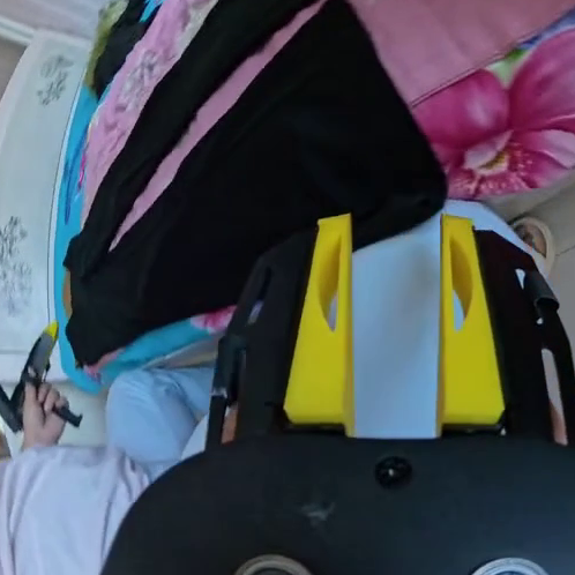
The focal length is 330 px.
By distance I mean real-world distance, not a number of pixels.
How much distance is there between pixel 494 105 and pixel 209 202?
0.317 metres

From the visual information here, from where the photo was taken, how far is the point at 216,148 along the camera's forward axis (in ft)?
1.148

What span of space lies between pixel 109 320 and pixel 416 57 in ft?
2.427

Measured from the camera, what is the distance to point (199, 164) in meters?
0.377

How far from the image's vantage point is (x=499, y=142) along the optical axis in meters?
0.200

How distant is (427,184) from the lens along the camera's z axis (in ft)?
0.753

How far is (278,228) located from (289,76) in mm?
149

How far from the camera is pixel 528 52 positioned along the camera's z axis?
143 mm

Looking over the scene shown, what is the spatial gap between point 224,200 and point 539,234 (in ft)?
2.092

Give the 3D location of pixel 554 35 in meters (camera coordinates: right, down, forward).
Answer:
(0.177, -0.173, 0.124)

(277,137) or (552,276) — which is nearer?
(277,137)

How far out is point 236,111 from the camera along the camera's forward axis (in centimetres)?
32.1

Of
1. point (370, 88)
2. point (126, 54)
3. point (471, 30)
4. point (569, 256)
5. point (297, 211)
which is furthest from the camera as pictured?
point (126, 54)

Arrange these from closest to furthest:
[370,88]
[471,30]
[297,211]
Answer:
[471,30] → [370,88] → [297,211]

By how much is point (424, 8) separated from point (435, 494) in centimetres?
30.2

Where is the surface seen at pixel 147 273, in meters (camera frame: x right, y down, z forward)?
(-0.224, -0.015, 0.514)

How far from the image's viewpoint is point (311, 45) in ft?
0.804

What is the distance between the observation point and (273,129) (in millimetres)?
292

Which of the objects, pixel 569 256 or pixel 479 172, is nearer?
pixel 479 172

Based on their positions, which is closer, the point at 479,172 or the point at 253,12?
the point at 479,172

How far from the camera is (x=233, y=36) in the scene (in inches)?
14.39

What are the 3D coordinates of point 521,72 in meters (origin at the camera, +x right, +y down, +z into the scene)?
(0.159, -0.150, 0.153)

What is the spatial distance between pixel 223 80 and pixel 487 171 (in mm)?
356
